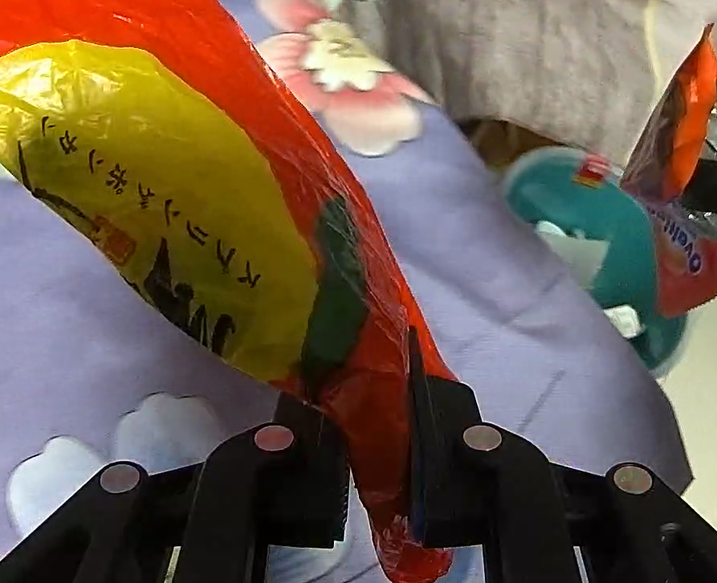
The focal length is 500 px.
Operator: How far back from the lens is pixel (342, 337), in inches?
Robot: Somewhere near 3.1 in.
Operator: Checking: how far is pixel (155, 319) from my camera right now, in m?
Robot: Pixel (155, 319) sits about 0.228 m away.
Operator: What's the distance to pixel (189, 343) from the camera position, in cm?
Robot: Estimated at 22.7 cm.
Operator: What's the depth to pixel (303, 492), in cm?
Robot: I'd say 7.3 cm.
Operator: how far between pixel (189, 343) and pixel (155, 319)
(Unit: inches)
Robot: The distance is about 0.8 in.
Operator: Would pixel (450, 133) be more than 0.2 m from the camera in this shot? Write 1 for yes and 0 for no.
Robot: 1
